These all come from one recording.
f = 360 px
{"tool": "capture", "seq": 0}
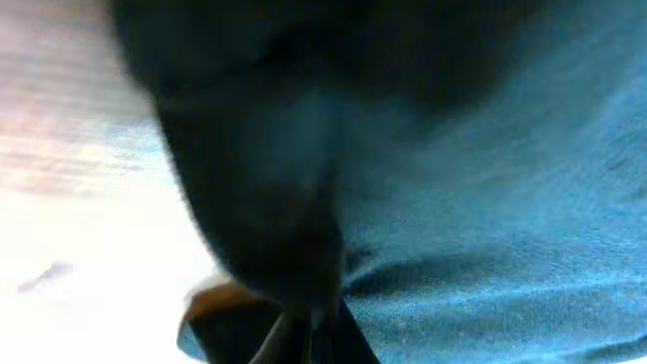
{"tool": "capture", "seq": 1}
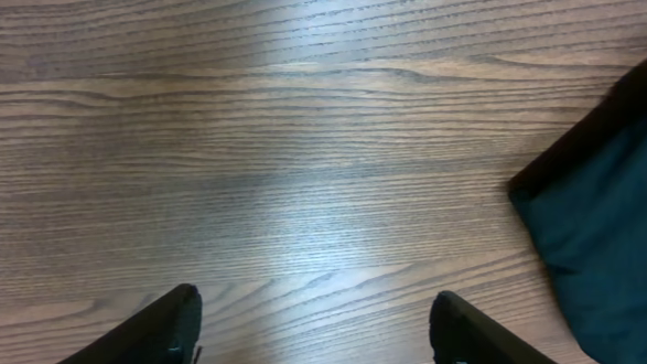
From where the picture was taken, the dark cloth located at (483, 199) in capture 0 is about 8.1 centimetres away.
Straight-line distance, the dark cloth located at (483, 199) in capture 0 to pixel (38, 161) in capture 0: 9.2 centimetres.
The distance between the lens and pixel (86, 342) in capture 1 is 28.4 centimetres.
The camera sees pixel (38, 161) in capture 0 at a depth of 6.7 centimetres.
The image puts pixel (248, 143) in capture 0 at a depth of 6.5 centimetres.
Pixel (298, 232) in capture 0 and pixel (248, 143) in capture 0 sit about 2.8 centimetres from each other.
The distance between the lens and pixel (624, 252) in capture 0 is 10.2 centimetres.
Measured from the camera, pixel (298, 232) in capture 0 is 8.4 centimetres away.
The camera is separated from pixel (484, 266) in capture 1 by 31.6 centimetres.
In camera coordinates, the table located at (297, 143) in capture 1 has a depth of 24.7 centimetres.
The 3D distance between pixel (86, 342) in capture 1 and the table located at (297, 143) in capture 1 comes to 23.4 centimetres.
